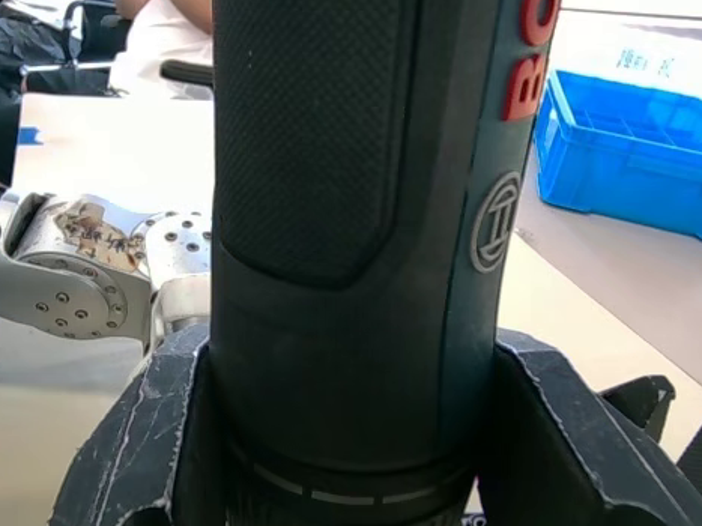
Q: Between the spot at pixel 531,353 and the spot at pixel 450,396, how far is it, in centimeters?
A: About 1.4 centimeters apart.
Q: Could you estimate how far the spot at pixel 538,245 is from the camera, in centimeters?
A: It's about 52.5 centimeters away.
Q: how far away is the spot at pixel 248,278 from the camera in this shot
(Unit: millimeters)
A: It's roughly 65 millimeters from the lens.
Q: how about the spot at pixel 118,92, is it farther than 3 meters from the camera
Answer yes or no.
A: No
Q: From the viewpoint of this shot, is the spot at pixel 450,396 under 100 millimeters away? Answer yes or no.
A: Yes
